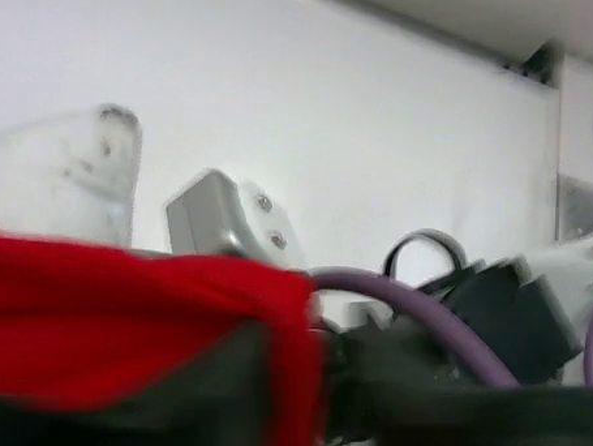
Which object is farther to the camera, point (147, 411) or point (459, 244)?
point (459, 244)

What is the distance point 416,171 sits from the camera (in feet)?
1.917

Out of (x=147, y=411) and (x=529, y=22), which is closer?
(x=147, y=411)

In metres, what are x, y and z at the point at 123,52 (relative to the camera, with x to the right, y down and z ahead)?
(-0.178, -0.175, 0.550)

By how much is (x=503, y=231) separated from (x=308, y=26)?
337 mm

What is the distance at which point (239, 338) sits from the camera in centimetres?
11.0

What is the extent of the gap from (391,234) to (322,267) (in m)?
0.090

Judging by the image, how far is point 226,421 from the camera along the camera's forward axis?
79 millimetres

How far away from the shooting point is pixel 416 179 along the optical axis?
0.580 m

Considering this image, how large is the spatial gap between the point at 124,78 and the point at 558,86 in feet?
1.826

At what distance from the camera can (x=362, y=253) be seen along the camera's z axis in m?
0.529

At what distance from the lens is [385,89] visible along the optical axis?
2.027 ft

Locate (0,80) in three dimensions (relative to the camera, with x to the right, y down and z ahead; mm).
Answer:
(-279, -134, 508)

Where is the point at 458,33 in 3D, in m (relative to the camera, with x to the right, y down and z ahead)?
(0.230, -0.268, 0.722)

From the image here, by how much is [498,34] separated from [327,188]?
14.70 inches

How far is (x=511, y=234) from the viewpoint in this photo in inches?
22.96

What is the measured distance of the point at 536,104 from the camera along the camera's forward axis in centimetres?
67.3

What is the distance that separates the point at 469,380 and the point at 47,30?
54.3 cm

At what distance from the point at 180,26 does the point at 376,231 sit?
31.0cm

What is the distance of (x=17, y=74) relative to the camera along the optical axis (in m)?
0.514
